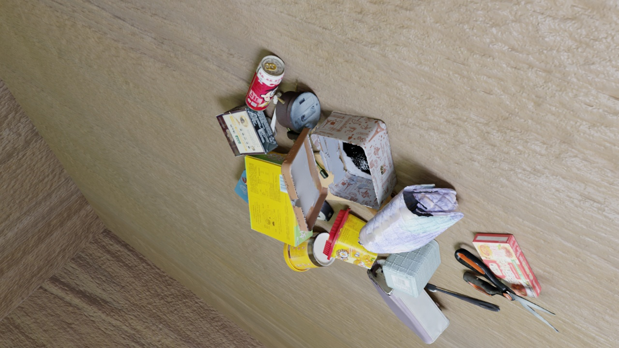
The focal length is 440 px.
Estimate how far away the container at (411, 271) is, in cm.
99.1
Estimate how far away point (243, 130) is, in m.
1.004
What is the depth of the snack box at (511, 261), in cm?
86.3
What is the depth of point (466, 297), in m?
1.042
